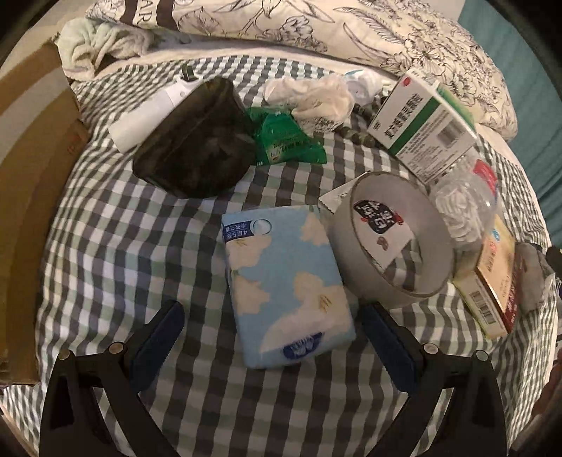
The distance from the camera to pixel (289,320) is 3.3 inches.
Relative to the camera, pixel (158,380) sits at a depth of 3.5 inches.
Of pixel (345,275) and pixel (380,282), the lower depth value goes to pixel (380,282).
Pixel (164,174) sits 4.1 inches from the camera.
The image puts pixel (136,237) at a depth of 4.7 inches.
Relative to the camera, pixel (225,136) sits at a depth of 4.3 inches.
